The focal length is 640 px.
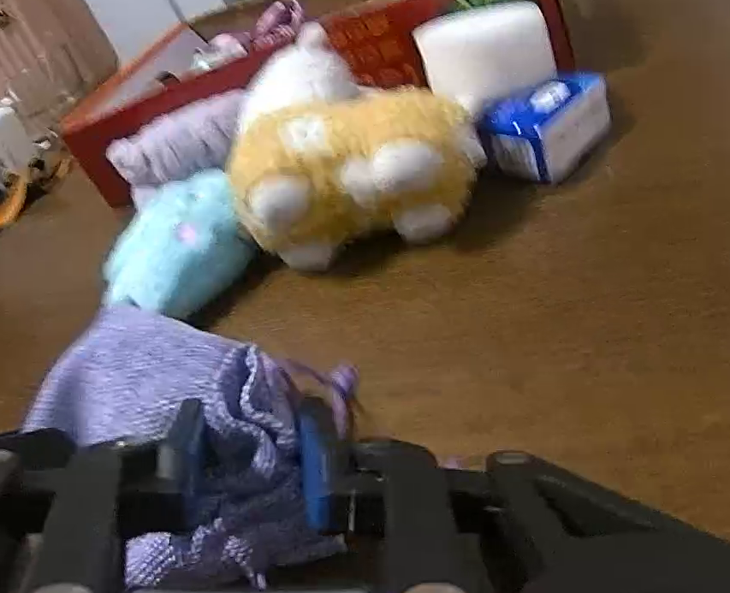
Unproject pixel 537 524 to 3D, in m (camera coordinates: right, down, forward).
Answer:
(0.022, 0.028, 0.075)

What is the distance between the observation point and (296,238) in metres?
0.250

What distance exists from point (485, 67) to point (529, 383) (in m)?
0.139

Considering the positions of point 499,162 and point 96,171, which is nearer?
point 499,162

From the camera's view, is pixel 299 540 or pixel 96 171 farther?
pixel 96 171

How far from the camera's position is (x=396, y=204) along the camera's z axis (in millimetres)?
234

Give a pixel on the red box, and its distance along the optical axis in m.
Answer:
[362,45], 0.311 m

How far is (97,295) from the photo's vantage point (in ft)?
1.077

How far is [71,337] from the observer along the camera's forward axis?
0.996 ft

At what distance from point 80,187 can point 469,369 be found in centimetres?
43.5

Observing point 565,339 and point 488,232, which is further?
point 488,232

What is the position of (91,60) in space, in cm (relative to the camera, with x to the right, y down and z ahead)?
(-34.8, -30.9, 73.3)

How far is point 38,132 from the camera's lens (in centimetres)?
66.7

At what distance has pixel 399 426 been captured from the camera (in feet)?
0.608

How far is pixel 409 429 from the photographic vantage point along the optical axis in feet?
0.599

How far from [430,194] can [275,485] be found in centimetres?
13.7

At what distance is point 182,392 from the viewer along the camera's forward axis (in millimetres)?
154

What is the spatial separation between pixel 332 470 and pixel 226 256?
184mm
